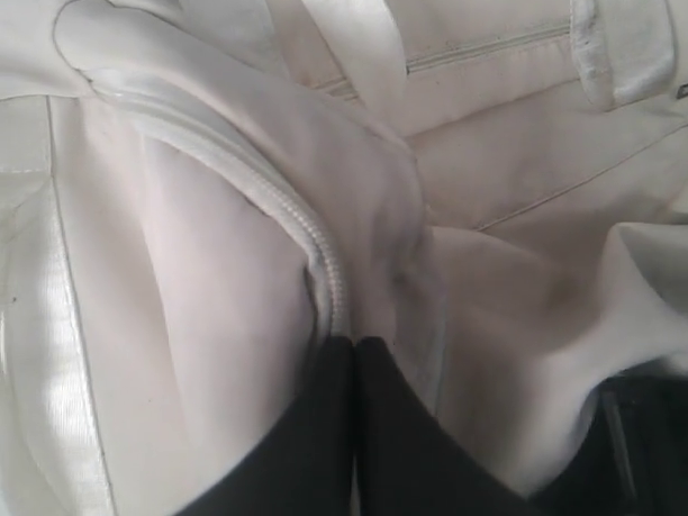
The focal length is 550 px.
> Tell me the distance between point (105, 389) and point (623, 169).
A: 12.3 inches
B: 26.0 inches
A
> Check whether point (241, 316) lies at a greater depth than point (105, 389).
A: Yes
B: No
B
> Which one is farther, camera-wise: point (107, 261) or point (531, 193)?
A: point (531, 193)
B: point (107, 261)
A
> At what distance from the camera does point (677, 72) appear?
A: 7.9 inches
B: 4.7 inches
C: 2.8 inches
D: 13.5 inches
D
